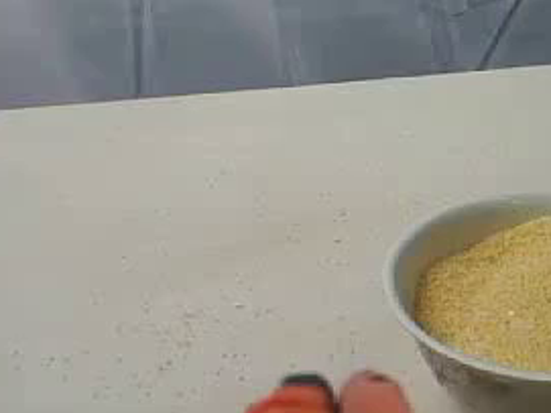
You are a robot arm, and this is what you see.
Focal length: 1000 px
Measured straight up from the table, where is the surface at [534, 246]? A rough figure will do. 4 centimetres
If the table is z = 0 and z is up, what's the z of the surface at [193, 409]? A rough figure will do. 0 centimetres
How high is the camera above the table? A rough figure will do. 27 centimetres
